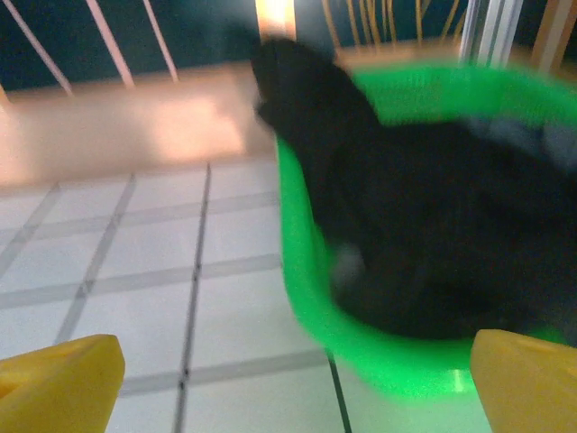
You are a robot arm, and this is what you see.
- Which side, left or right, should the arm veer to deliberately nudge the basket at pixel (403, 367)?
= right
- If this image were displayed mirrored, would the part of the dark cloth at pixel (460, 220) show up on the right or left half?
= left
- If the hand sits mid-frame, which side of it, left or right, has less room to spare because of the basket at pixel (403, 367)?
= right
